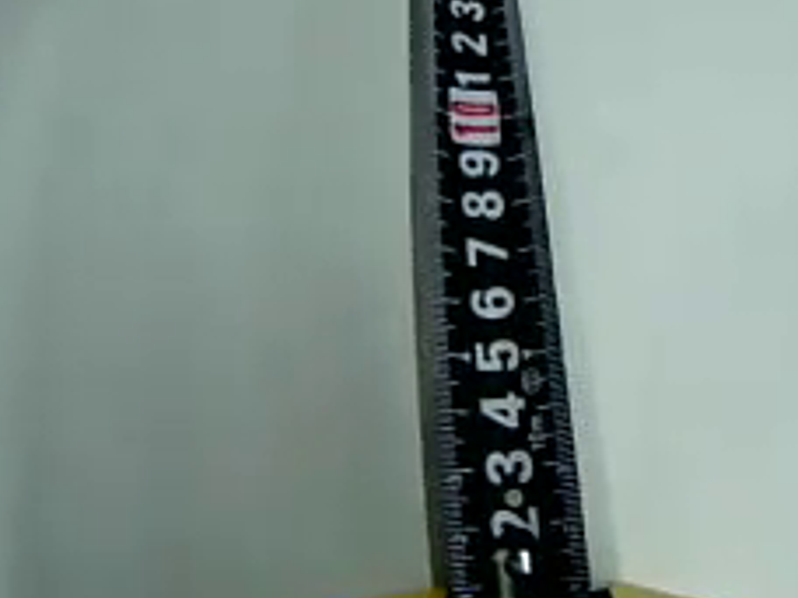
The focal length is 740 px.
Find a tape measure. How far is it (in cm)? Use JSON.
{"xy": [495, 417], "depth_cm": 12.3}
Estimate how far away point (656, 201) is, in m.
0.15
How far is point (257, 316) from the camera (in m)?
0.15
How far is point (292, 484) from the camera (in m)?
0.14
